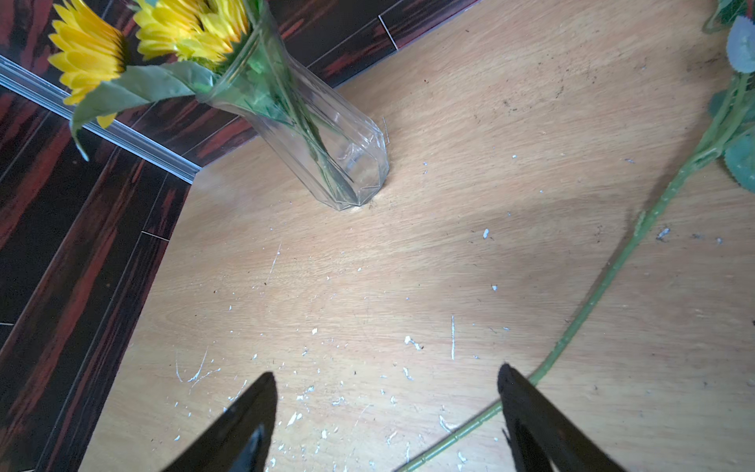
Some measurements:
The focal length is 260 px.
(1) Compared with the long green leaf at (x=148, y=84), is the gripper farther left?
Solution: no
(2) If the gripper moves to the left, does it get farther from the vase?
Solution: no
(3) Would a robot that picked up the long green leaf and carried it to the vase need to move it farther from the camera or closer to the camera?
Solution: farther
